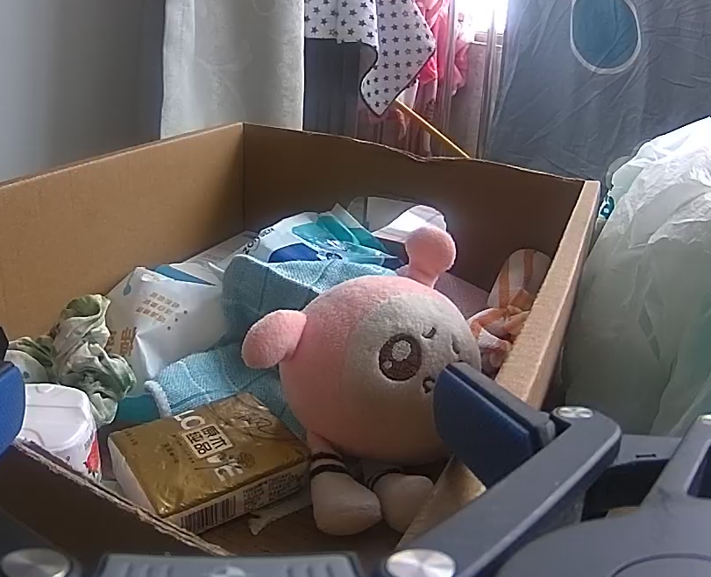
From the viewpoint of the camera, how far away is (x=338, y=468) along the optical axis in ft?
0.911

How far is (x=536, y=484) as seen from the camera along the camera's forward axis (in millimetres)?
80

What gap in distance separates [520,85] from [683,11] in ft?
1.671

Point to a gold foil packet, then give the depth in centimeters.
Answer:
[210, 463], 27.5 centimeters

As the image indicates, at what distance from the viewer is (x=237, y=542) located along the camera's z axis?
10.52 inches

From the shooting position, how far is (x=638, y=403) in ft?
0.853

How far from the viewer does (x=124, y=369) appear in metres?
0.321

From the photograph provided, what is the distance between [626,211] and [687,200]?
1.46 inches

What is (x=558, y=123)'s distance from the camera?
1.617 m

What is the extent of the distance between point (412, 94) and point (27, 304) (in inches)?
65.77

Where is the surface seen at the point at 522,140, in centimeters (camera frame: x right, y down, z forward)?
(46.6, -39.0, 170.4)

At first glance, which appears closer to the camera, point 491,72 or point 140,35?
point 140,35

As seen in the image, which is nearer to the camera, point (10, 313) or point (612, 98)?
point (10, 313)

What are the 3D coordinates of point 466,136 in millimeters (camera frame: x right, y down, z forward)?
(338, -439, 1863)

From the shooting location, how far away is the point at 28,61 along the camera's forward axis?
75.7cm

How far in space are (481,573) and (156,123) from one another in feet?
2.790

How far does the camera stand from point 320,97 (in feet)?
4.110

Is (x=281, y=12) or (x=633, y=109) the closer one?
(x=281, y=12)
